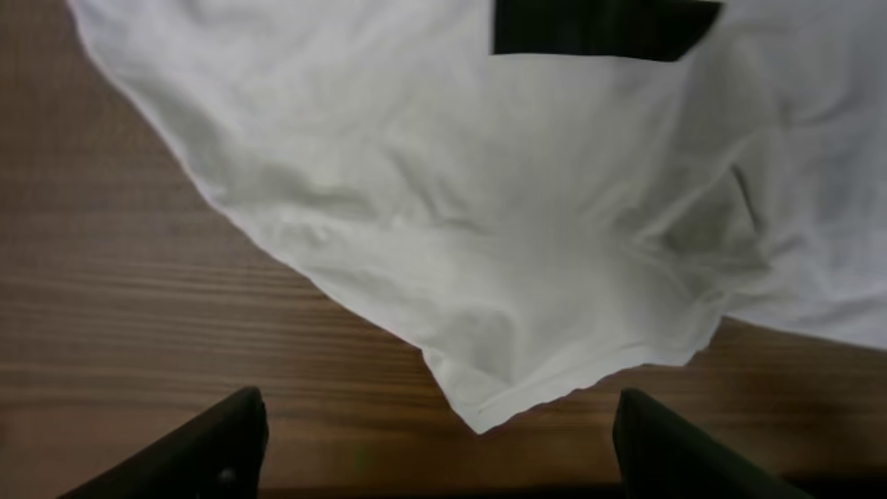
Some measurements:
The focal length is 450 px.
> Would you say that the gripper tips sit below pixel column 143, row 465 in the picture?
No.
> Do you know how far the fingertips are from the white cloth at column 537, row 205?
Approx. 0.142 meters.
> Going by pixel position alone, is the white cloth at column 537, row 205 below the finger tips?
No.
